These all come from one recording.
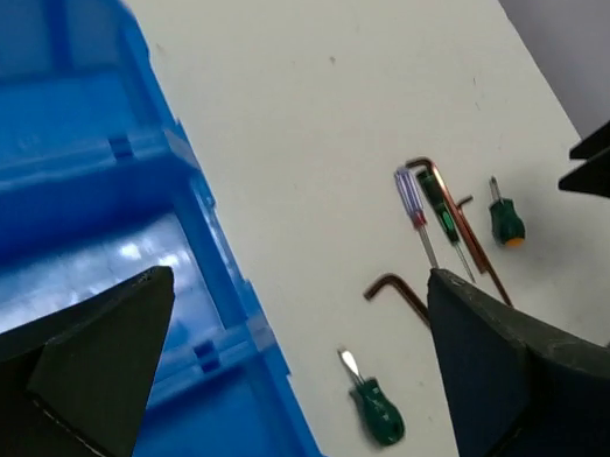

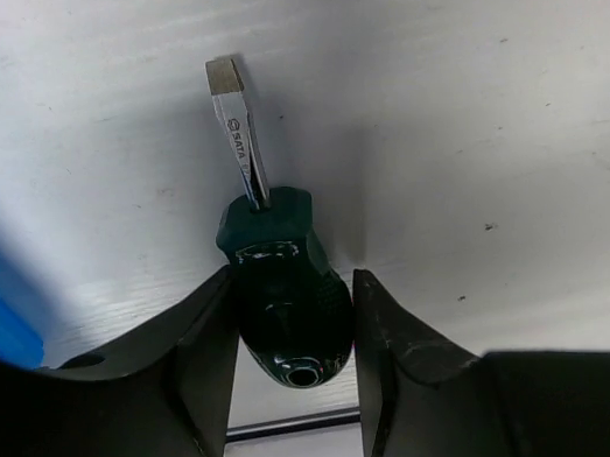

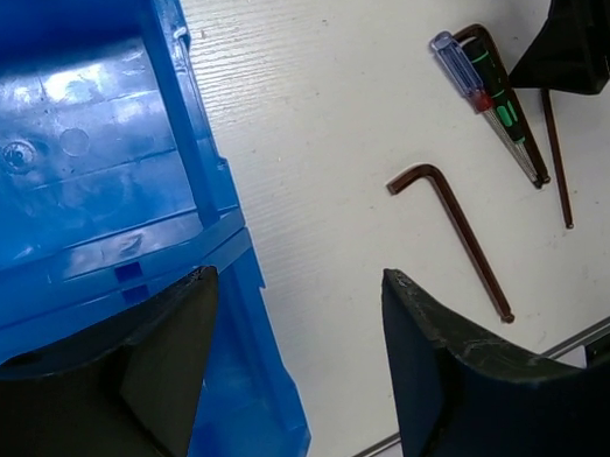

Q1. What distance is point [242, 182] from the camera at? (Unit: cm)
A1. approx. 32.8 cm

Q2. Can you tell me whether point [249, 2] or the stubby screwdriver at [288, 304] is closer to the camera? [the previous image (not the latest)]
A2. point [249, 2]

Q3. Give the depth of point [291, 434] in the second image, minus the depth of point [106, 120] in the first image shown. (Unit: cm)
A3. -19.7 cm

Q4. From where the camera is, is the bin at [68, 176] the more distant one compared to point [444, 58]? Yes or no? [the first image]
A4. no

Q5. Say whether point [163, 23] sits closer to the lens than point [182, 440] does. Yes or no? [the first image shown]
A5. no

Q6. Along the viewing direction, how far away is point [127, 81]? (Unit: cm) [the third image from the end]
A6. approx. 43.2 cm

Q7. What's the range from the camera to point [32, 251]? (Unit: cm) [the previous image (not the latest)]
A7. approx. 14.1 cm

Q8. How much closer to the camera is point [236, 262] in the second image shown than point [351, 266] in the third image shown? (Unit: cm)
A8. 24.4 cm

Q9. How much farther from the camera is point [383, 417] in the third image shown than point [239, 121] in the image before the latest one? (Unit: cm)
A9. 27.9 cm

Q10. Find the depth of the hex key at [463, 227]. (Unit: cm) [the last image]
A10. approx. 38.8 cm

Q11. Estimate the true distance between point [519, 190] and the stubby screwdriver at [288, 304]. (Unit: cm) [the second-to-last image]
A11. approx. 7.6 cm

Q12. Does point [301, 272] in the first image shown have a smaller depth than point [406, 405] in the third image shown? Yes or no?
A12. no

